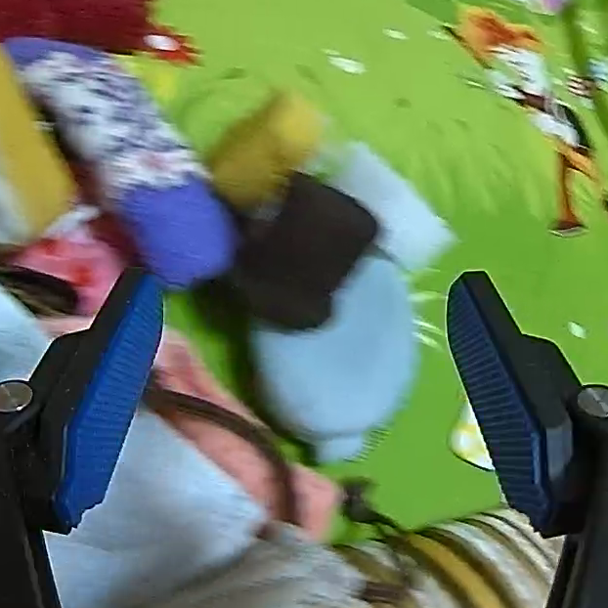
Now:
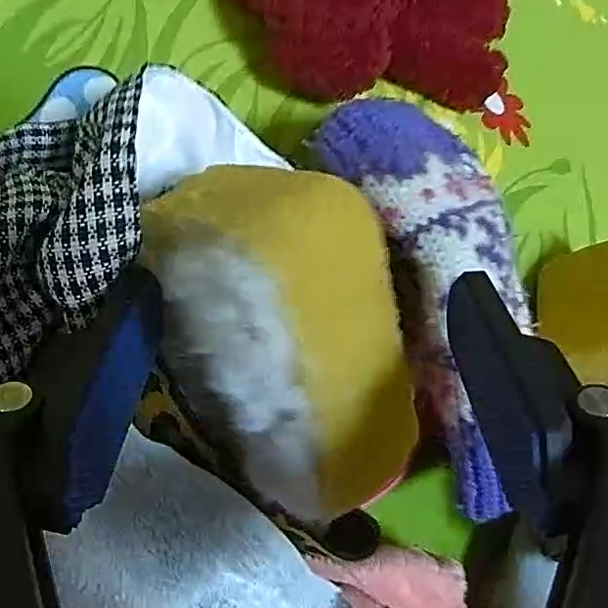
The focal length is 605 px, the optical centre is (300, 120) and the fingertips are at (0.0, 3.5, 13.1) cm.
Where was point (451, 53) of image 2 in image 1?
[105, 14]
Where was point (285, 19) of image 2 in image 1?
out of view
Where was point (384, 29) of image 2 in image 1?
[43, 8]
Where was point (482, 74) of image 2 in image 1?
[136, 23]
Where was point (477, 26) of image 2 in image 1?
out of view
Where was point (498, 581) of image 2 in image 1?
[253, 373]
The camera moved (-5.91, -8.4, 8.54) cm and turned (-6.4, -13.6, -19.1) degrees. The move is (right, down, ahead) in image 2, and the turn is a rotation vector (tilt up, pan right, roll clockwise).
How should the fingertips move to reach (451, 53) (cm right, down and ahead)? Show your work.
Same point in image 1: (105, 14)
Lens distortion: too large to triangulate
Depth ≈ 22.1 cm
Right of the camera ≈ 5.7 cm
Down from the camera ≈ -2.5 cm
From the fingertips = (right, down, depth) - fingertips = (5.7, -2.5, 22.1) - (0.0, 3.5, 13.1) = (5.7, -6.0, 9.0) cm
Between the fingers? no
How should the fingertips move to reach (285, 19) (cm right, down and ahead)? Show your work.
Same point in image 1: out of view, so can't triangulate
Depth ≈ 18.2 cm
Right of the camera = (x - centre x) · depth / focal length = (285 - 300) · 18.2 / 605 = -0.5 cm
Down from the camera = (y - centre y) · depth / focal length = (19 - 120) · 18.2 / 605 = -3.0 cm
From the fingertips = (right, down, depth) - fingertips = (-0.5, -3.0, 18.2) - (0.0, 3.5, 13.1) = (-0.5, -6.5, 5.1) cm
Between the fingers? no
